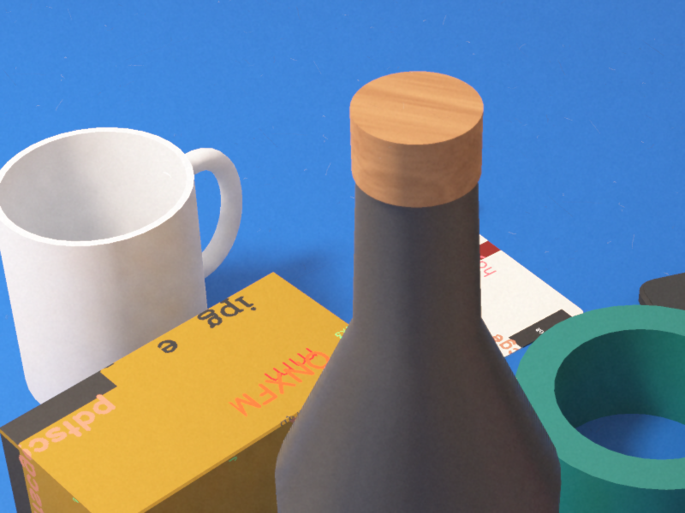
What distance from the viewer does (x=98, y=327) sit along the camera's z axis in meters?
0.706

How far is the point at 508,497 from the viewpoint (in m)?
0.427

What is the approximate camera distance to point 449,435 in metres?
0.416

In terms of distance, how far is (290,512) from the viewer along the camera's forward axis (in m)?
0.441

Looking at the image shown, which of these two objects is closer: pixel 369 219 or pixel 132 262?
pixel 369 219

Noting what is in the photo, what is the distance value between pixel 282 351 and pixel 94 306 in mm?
90

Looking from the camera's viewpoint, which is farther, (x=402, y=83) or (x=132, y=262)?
(x=132, y=262)

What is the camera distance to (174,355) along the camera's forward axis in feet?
2.162

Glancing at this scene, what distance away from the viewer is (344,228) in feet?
2.777

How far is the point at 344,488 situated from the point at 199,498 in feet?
0.646

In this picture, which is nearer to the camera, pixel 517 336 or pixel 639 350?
pixel 639 350

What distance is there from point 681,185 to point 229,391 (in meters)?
0.323

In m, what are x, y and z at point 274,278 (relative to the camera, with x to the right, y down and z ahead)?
(-0.028, 0.009, 0.694)

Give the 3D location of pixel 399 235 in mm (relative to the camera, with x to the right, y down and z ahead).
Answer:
(13, -5, 389)

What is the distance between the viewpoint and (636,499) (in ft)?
2.101

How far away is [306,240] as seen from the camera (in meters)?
0.840

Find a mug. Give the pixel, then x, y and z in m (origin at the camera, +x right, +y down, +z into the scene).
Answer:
[112,278], at (-0.093, 0.009, 0.692)

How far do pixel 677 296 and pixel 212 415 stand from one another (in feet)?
0.843
